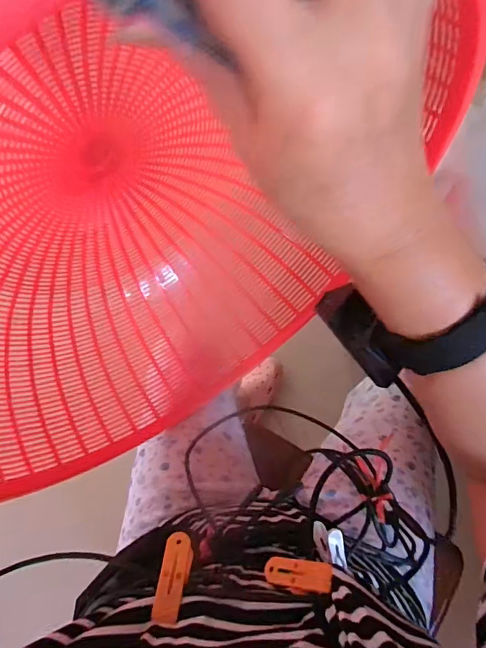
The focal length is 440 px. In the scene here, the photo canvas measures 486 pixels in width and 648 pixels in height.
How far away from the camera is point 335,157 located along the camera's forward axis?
0.496ft

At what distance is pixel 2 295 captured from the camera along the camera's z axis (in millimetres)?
481

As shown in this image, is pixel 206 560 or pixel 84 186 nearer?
pixel 206 560

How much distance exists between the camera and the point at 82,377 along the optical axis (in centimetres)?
57.3

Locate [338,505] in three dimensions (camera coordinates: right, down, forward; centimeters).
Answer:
(12.0, 23.0, 55.6)

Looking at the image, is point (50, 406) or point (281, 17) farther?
point (50, 406)

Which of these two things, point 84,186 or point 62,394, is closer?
point 84,186

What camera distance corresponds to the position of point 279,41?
123 millimetres

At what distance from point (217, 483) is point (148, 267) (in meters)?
0.309

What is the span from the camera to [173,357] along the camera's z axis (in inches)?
25.64

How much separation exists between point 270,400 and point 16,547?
0.734m

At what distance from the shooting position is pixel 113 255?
58.4cm

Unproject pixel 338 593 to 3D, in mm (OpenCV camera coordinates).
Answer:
(62, 176, 286)

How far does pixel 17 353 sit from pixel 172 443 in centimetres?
23.6

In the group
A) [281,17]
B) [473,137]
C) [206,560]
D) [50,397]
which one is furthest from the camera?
[50,397]

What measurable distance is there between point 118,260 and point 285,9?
503 mm

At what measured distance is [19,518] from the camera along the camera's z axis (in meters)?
1.102

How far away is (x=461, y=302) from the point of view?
0.692ft

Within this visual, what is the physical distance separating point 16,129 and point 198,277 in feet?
1.041

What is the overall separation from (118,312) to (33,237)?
0.536 ft

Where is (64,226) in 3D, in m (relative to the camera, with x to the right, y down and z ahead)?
(-0.207, -0.112, 0.506)

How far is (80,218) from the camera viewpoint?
514 millimetres

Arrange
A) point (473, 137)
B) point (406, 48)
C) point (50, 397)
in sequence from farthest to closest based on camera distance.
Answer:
point (50, 397) → point (473, 137) → point (406, 48)
